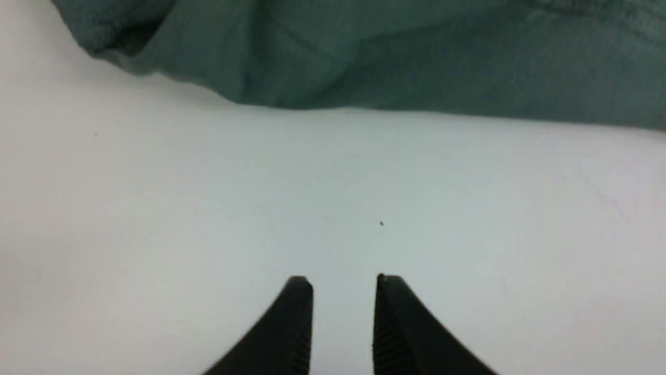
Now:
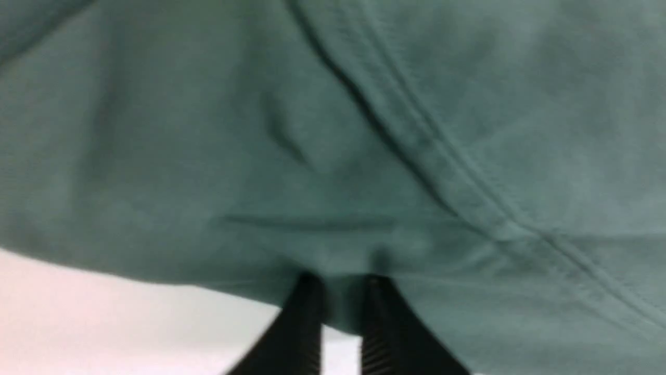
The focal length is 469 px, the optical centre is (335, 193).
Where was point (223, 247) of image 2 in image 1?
[316, 77]
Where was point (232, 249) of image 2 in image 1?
[323, 77]
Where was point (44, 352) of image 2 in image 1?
[210, 201]
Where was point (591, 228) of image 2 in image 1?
out of view
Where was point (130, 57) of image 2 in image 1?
out of view
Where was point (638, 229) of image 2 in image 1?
out of view
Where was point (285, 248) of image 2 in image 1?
[358, 66]
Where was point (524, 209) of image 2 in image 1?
out of view
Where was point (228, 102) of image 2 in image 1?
out of view
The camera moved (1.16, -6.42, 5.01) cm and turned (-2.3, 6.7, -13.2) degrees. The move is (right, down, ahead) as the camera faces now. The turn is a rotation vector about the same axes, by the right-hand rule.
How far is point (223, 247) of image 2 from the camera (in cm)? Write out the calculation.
Match in image 1: (316, 77)
Lens distortion: small
Without the rotation = (316, 77) rotated by (2.3, -6.7, 13.2) degrees = (290, 48)
Parallax in y = 48 - 247 = -199 px
Pixels from centre = 48 - 193 = -145 px
Depth = (focal length · move down - pixels from centre · move ahead) / parallax = (469 · (-6.42) - (-145) · 5.01) / (-199) = (-3010.98 - (-726.45)) / (-199) = -2284.53 / (-199) = 11.5 cm
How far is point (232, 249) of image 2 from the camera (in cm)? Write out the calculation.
Match in image 1: (323, 77)
Lens distortion: small
Without the rotation = (323, 77) rotated by (2.3, -6.7, 13.2) degrees = (297, 50)
Parallax in y = 50 - 249 = -199 px
Pixels from centre = 50 - 193 = -143 px
Depth = (focal length · move down - pixels from centre · move ahead) / parallax = (469 · (-6.42) - (-143) · 5.01) / (-199) = (-3010.98 - (-716.43)) / (-199) = -2294.55 / (-199) = 11.5 cm
